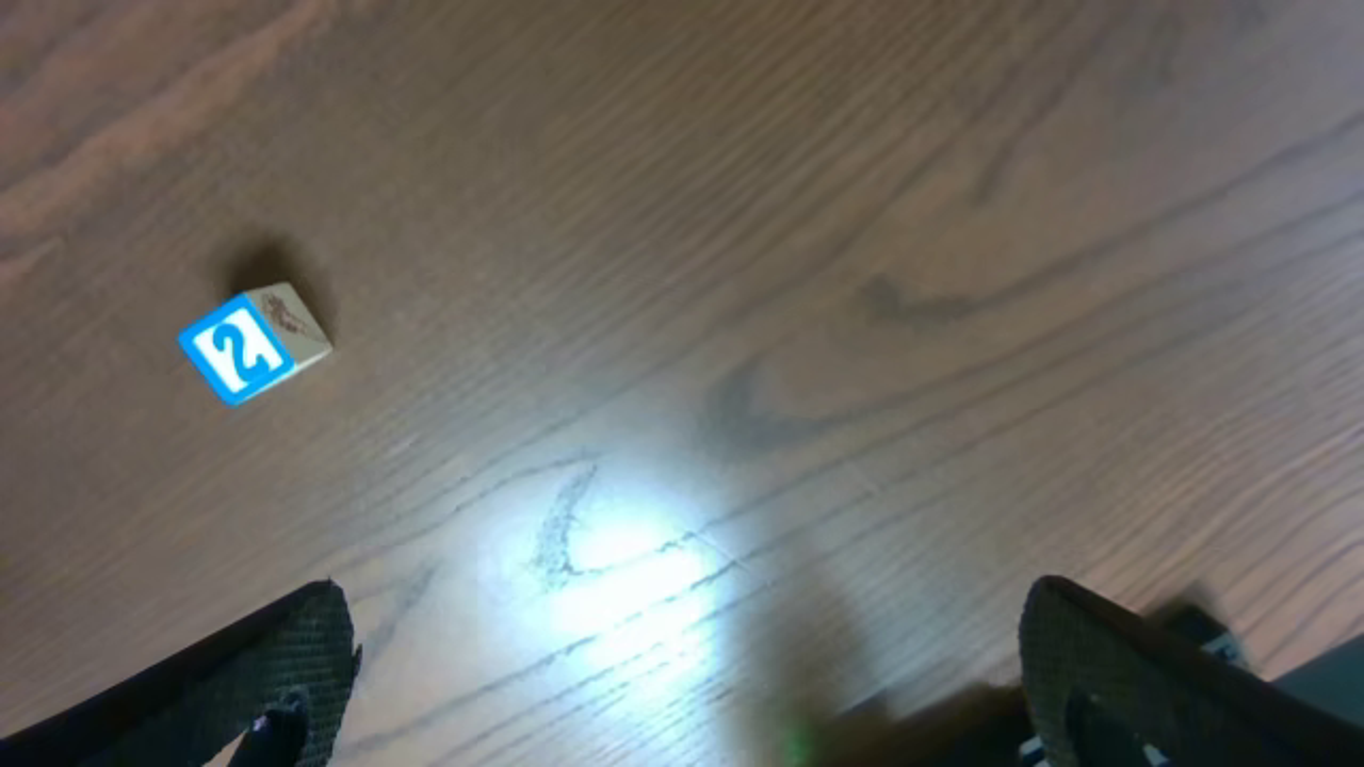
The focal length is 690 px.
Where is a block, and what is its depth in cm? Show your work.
Location: (252, 344)
Edges: (205, 375), (306, 308)
Size in pixels = sqrt((306 - 205)**2 + (375 - 308)**2) = 121 px
Physical size ~ 4.0 cm
Depth = focal length * physical size / size in pixels = 690 * 4.0 / 121 = 22.8 cm
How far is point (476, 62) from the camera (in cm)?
24.0
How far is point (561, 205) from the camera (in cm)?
25.3
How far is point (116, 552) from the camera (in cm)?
28.1
